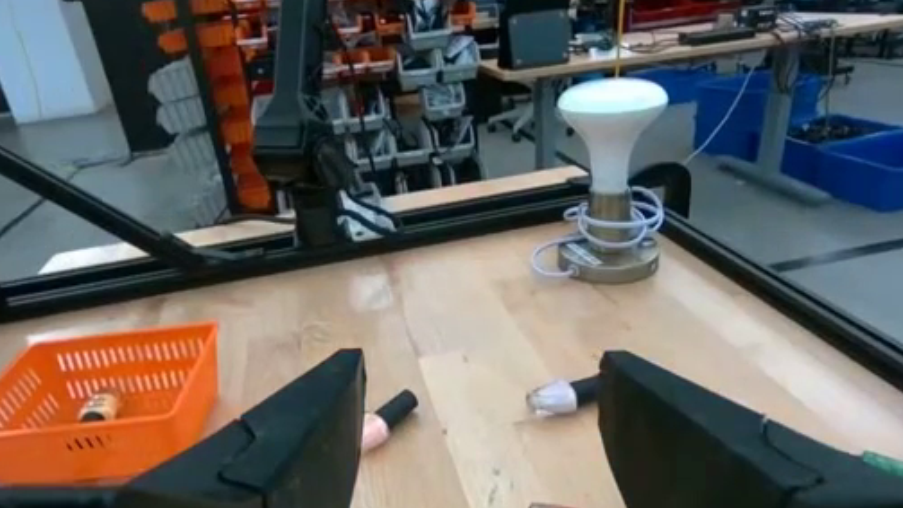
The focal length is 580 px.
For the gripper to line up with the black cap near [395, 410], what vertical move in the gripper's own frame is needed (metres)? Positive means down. +0.176
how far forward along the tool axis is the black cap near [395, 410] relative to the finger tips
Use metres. 0.244
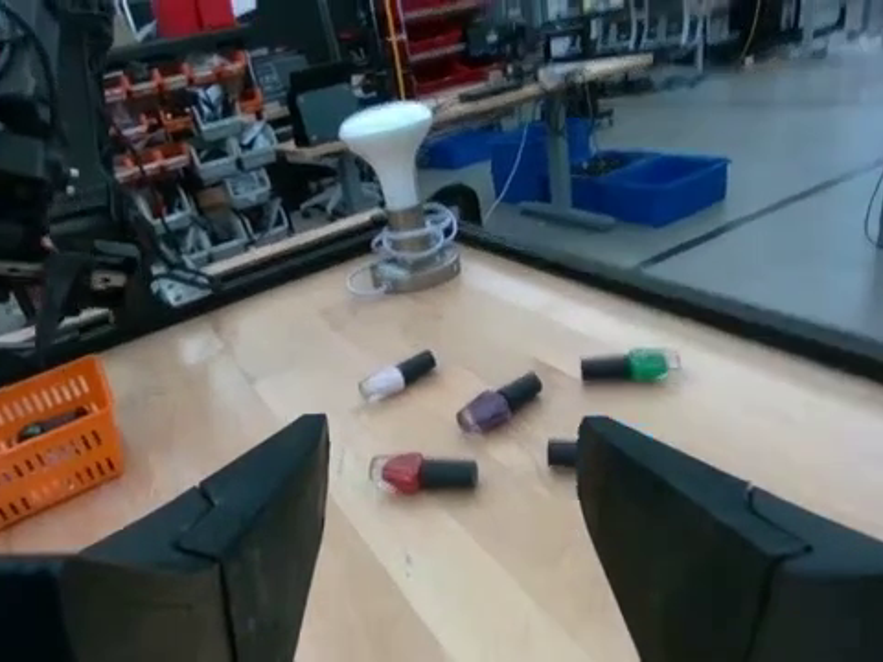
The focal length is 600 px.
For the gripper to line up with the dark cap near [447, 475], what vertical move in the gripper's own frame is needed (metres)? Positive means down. +0.138
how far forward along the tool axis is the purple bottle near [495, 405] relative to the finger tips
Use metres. 0.244
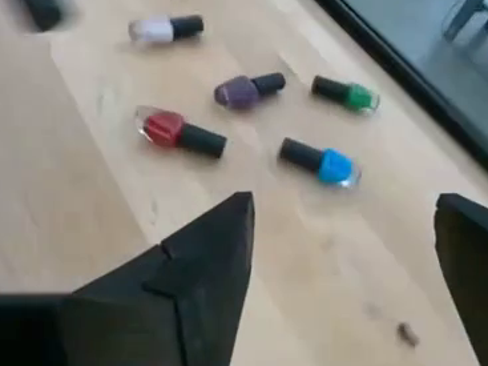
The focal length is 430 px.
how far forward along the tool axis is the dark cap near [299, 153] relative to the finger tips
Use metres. 0.190
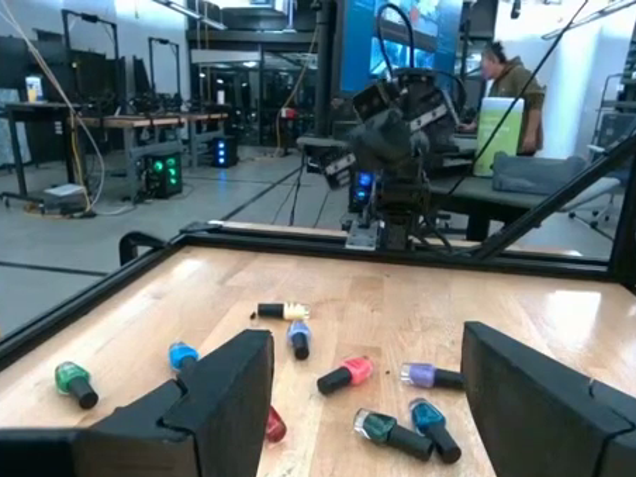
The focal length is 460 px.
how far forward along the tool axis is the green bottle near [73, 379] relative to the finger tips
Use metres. 0.227
